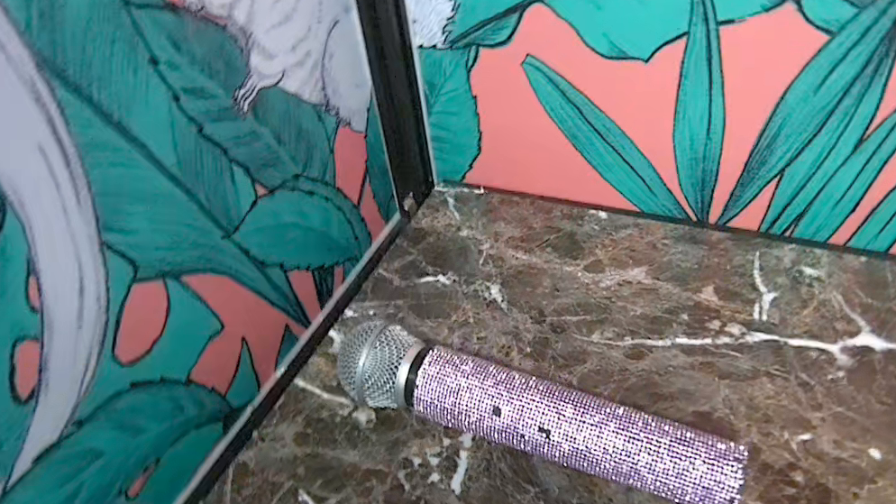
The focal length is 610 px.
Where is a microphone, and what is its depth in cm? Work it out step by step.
Pixel: (460, 389)
Edges: (338, 351), (743, 480)
Size in the image = √((743 − 338)² + (480 − 351)²) = 425 px
True size ≈ 23.2 cm
Distance = focal length × true size ÷ size in the image = 610 × 23.2 ÷ 425 = 33.3 cm
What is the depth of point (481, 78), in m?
0.53
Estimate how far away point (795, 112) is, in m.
0.46
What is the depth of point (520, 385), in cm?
33.8
